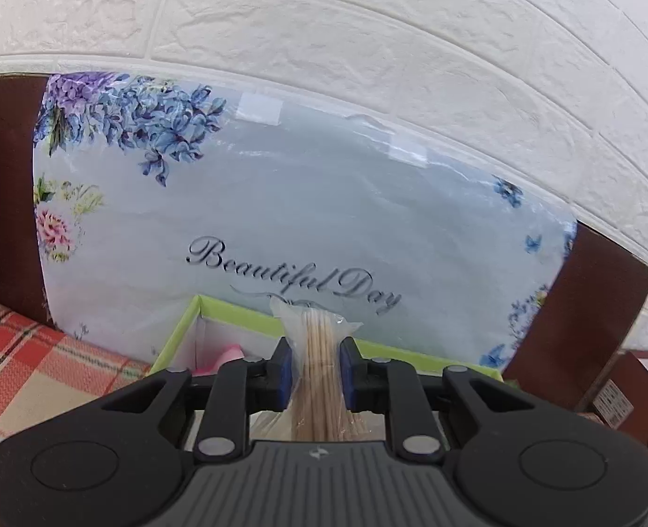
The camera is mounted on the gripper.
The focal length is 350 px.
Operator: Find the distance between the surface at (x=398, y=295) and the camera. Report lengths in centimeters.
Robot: The camera is 27.9 cm from the surface at (x=398, y=295).
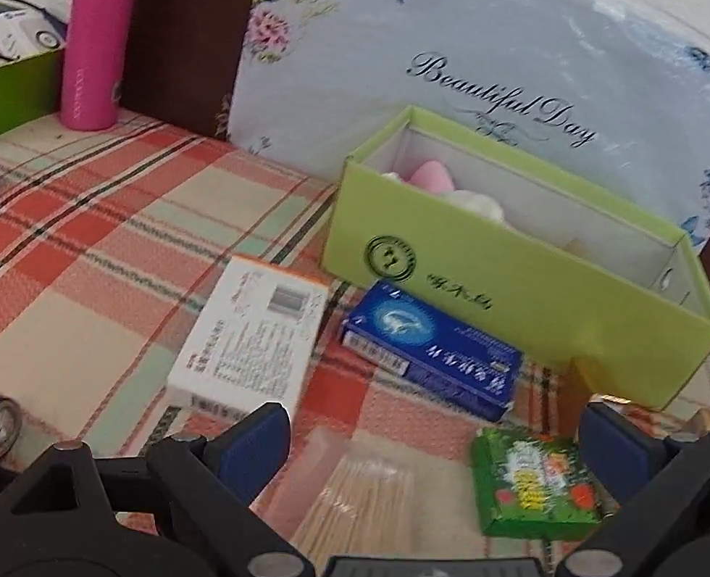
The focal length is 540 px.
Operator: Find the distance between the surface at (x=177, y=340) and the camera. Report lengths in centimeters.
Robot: The camera is 29.9 cm from the surface at (x=177, y=340).
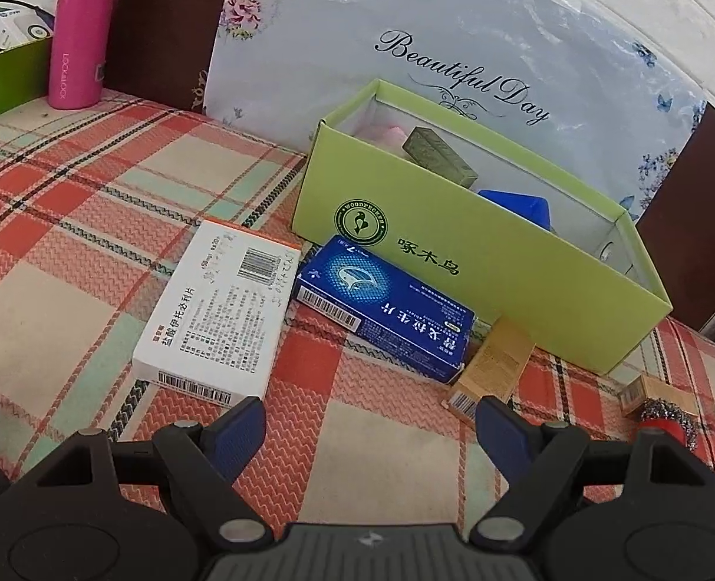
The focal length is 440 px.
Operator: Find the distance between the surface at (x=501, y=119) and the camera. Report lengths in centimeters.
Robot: The camera is 37.8 cm from the surface at (x=501, y=119).
